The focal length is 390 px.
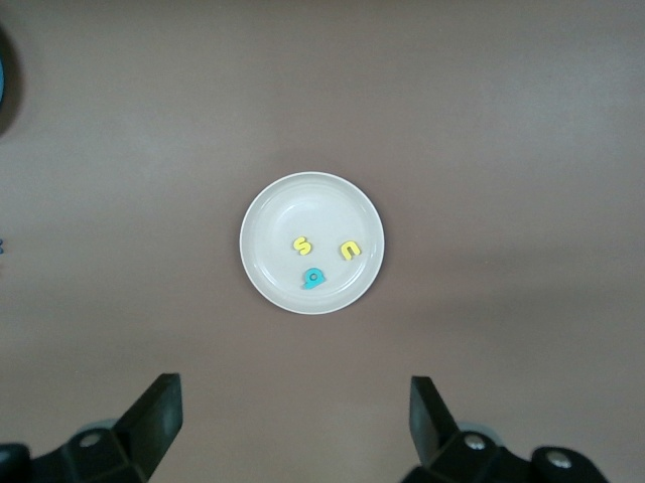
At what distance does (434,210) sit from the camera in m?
0.55

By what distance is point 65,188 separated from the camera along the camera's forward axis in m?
0.55

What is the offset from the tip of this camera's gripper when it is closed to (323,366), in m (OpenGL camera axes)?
(0.008, -0.127, -0.423)

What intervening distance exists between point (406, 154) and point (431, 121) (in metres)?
0.06

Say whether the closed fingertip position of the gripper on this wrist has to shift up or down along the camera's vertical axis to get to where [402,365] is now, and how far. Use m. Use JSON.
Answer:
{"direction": "down", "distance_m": 0.124}

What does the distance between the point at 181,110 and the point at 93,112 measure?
0.409ft

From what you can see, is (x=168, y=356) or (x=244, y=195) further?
(x=168, y=356)

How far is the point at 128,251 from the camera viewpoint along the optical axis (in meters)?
0.56

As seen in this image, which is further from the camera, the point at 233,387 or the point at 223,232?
the point at 233,387

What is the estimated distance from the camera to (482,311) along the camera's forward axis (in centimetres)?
56.8

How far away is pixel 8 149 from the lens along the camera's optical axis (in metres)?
0.55

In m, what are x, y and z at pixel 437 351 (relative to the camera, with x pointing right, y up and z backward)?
(0.168, -0.162, -0.579)

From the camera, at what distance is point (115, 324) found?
583 mm

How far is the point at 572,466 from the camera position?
0.09m

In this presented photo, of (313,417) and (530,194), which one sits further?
(313,417)

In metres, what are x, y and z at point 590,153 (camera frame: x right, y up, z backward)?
(0.366, 0.124, -0.533)

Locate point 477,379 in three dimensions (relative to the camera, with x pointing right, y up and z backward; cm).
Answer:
(22.9, -20.6, -58.3)

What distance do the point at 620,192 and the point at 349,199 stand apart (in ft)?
1.25

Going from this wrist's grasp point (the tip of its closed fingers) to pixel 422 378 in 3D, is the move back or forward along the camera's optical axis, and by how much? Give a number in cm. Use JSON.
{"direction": "back", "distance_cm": 2.4}

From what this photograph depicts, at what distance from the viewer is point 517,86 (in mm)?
522

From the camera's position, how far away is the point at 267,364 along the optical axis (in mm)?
588

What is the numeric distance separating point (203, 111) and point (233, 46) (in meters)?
0.10

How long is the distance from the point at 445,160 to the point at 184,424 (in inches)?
22.02

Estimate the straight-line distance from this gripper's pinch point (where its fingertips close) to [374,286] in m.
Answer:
0.41

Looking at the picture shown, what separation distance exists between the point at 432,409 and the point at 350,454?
1.834ft
